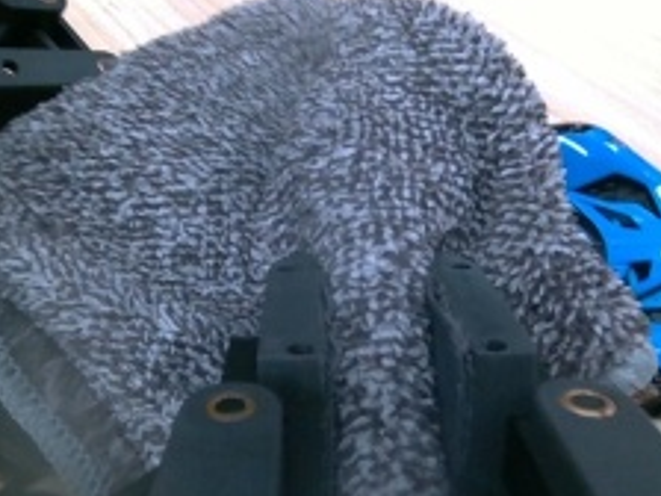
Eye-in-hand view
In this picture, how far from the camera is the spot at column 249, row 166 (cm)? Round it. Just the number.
12

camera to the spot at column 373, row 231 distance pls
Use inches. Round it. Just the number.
4

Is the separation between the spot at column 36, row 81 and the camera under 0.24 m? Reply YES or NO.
YES

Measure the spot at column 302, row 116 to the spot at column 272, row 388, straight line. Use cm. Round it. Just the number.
7

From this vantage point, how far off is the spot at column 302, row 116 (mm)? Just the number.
125

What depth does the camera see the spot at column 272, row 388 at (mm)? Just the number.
72

